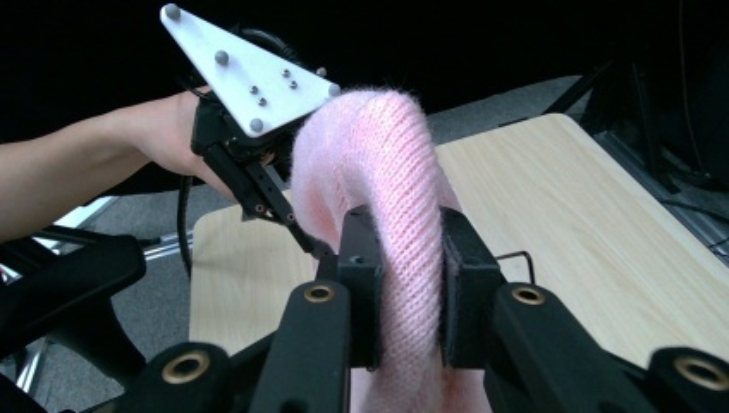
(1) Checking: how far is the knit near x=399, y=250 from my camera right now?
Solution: Its depth is about 3.2 inches.
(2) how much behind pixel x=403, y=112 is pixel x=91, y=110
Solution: Close to 32.7 inches.
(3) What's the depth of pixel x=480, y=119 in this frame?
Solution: Maybe 60.5 inches.
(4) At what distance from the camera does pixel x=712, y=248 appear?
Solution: About 42.5 inches.
